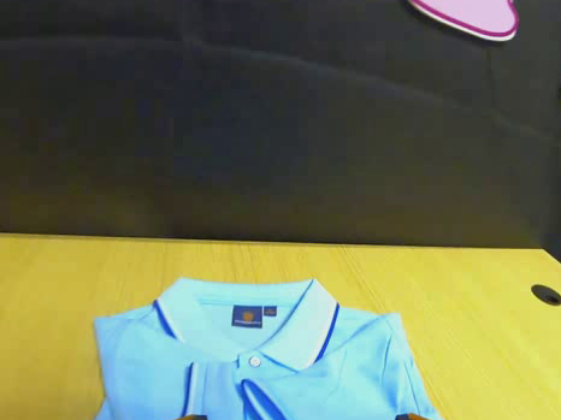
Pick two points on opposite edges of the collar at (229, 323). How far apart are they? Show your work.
Physical span ≈ 15.0 cm
Endpoints: (160, 322), (332, 326)
Apparent span = √((332 − 160)² + (326 − 322)²) = 172 px
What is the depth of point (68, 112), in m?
0.264
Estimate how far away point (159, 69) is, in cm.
26.3
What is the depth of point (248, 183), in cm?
37.4
